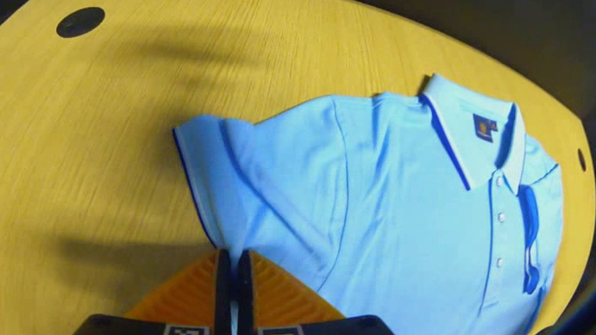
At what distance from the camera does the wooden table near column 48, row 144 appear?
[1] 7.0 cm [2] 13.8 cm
2
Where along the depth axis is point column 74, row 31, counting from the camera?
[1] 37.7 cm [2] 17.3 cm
2
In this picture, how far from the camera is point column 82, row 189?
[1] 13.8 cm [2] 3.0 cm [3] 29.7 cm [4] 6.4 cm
1
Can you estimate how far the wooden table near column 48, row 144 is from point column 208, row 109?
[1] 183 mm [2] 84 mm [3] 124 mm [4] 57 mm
3
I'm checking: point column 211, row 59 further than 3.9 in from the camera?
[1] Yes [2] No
1
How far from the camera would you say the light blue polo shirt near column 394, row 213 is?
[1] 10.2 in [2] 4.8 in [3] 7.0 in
3
